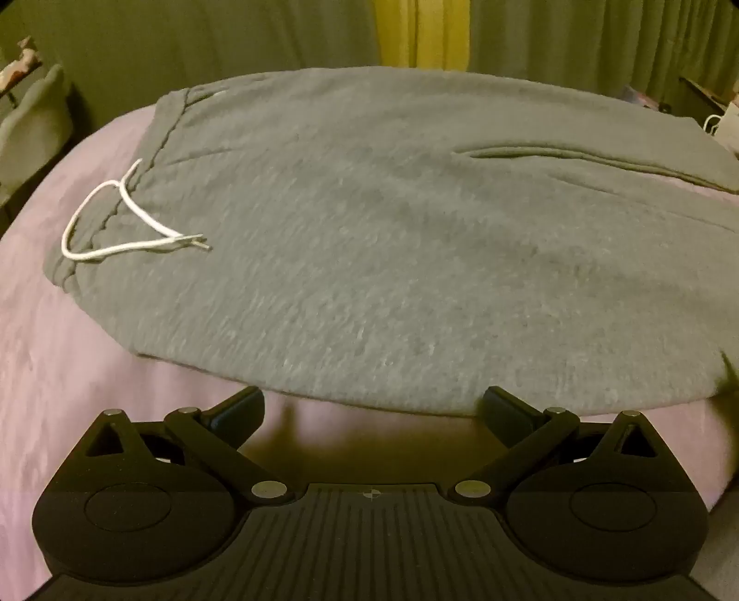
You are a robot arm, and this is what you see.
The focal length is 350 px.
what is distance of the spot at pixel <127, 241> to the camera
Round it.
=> 9 inches
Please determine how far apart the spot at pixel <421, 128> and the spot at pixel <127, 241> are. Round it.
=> 11 inches
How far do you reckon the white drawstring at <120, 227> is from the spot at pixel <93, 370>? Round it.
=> 5 inches
